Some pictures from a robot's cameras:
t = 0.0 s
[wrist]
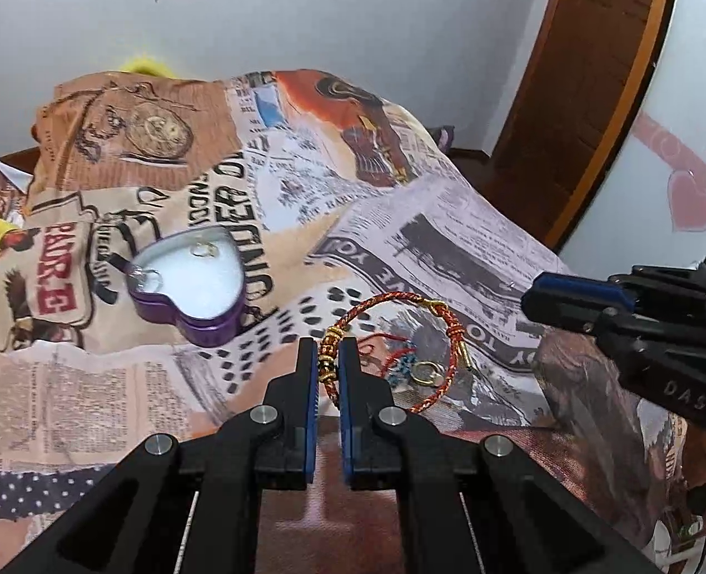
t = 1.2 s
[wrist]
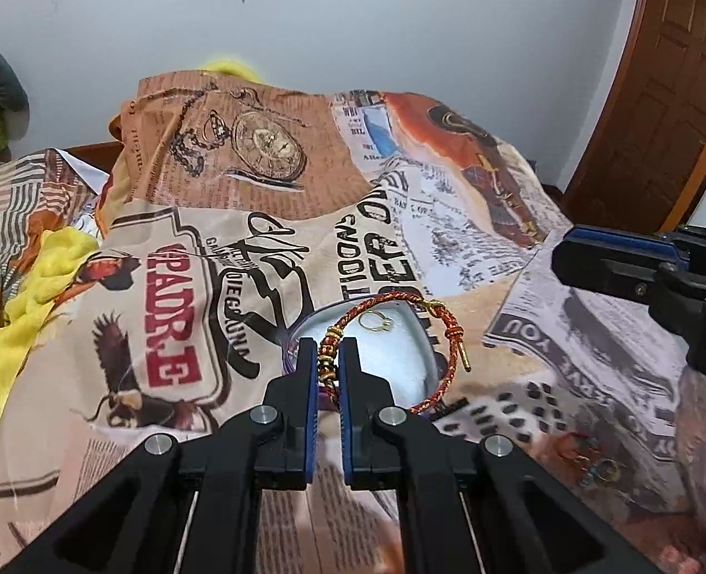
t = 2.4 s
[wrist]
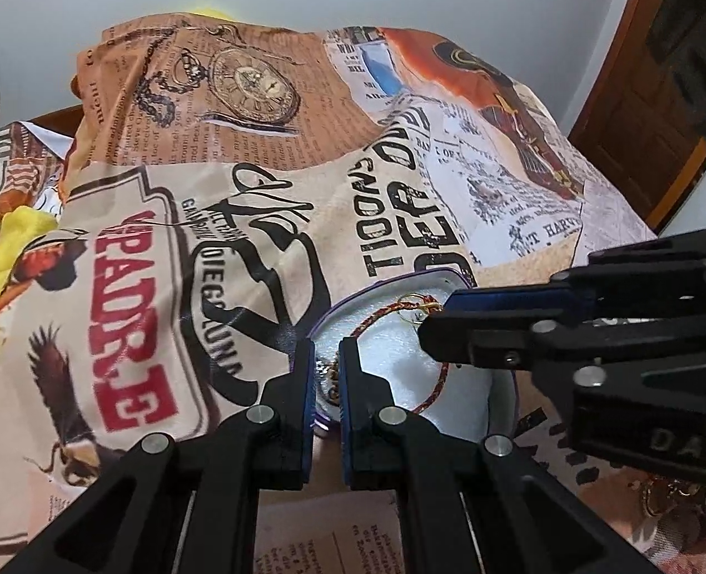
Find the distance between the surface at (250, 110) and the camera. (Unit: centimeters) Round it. 34 cm
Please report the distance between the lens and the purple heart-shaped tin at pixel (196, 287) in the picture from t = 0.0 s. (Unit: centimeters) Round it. 24 cm
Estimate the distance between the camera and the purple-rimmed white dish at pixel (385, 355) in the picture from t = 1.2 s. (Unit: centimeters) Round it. 22 cm
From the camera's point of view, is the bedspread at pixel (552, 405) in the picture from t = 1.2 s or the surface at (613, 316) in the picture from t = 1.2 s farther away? the surface at (613, 316) in the picture from t = 1.2 s
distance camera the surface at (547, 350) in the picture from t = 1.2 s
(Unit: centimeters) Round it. 22 cm
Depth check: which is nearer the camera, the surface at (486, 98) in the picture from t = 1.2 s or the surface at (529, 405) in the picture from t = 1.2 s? the surface at (529, 405) in the picture from t = 1.2 s
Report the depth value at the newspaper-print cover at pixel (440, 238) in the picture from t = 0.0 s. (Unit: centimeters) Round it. 35 cm
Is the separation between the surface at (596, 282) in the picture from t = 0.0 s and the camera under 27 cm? yes
